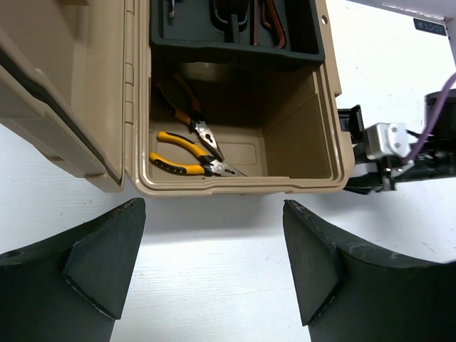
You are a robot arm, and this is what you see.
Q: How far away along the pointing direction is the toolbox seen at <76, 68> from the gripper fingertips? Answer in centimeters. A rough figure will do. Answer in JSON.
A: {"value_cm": 13}
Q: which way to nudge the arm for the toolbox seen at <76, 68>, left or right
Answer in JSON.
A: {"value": "left"}
